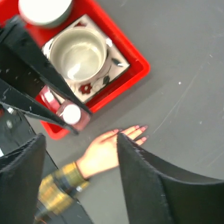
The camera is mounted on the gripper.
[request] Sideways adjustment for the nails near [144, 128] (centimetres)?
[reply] right 15
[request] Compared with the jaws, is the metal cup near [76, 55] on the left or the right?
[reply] left
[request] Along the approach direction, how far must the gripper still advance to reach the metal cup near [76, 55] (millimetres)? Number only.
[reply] 369
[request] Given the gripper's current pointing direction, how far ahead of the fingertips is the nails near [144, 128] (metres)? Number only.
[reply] 0.19
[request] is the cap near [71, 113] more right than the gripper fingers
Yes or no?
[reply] no
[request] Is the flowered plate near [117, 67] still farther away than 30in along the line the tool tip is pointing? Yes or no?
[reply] no
